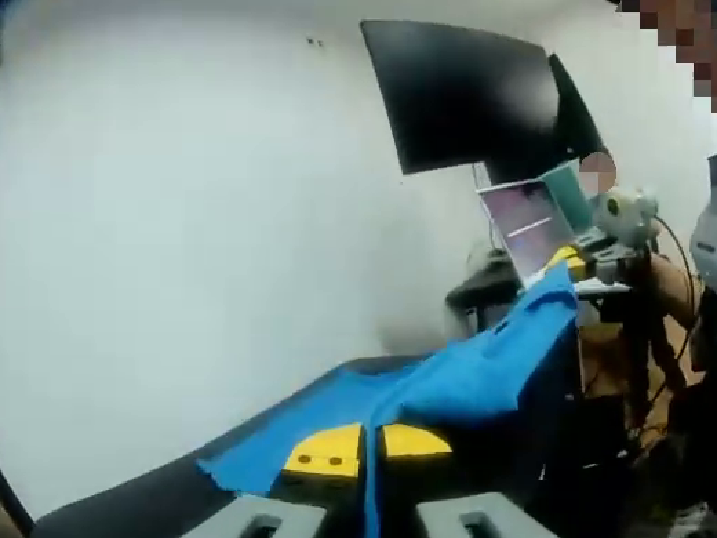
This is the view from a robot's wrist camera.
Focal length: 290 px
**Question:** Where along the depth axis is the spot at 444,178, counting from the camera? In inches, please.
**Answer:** 66.4 in

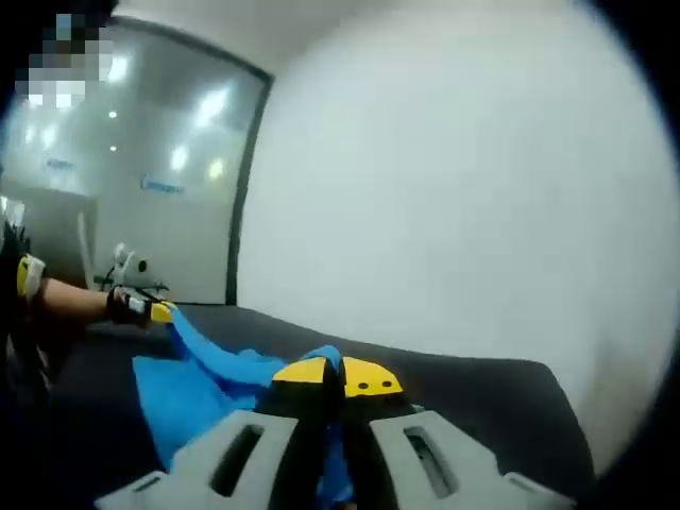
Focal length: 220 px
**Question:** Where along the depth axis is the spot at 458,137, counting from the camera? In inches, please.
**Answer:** 19.5 in

